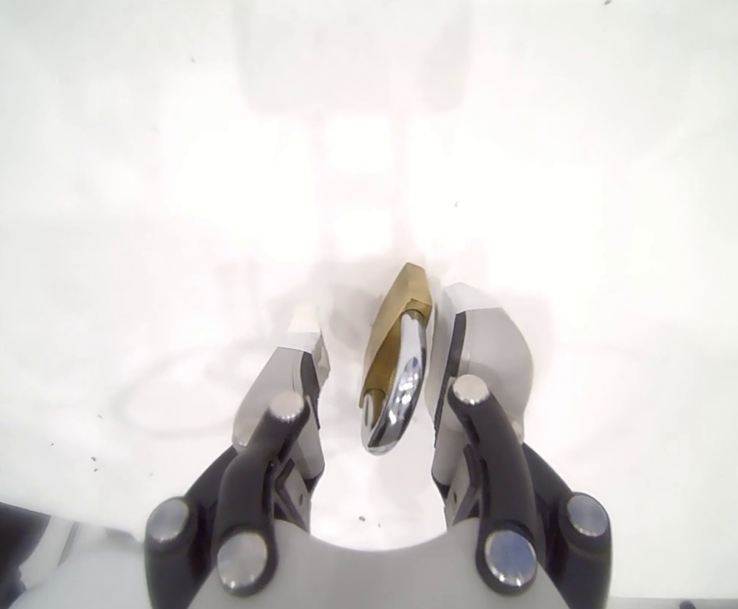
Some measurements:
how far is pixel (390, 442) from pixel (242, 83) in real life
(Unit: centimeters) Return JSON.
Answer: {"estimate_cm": 11.6}
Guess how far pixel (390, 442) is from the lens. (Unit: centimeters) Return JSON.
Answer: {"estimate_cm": 8.7}
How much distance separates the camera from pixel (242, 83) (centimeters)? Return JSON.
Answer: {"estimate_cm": 11.4}
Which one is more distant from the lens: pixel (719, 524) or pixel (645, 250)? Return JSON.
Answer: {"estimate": "pixel (719, 524)"}
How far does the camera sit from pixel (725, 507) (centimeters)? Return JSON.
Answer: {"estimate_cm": 17.5}
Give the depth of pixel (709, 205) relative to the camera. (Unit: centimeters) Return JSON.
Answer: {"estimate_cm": 11.5}
